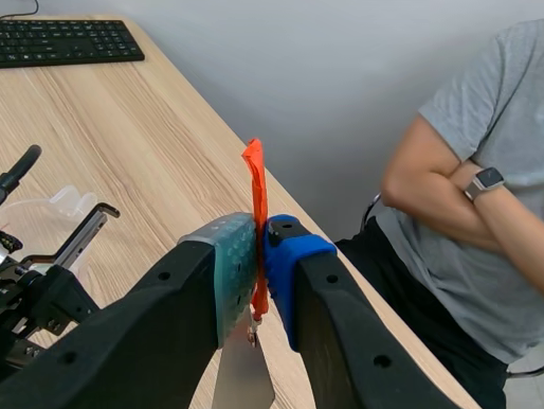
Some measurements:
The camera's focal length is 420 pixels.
Prompt: Measure how far the spot at pixel x=175, y=301 and the spot at pixel x=1, y=74 are from each other.
(A) 1.42 meters
(B) 0.73 meters
Response: B

Prompt: What's the camera's distance to the spot at pixel x=40, y=57?
(A) 0.33 meters
(B) 0.70 meters
Response: B

Prompt: How long would a straight line from the spot at pixel x=87, y=165 to the spot at pixel x=100, y=194 be?
(A) 0.06 meters
(B) 0.08 meters
Response: A

Prompt: Who's closer to the camera, the spot at pixel x=307, y=90 or the spot at pixel x=100, y=194?
(A) the spot at pixel x=100, y=194
(B) the spot at pixel x=307, y=90
Response: A

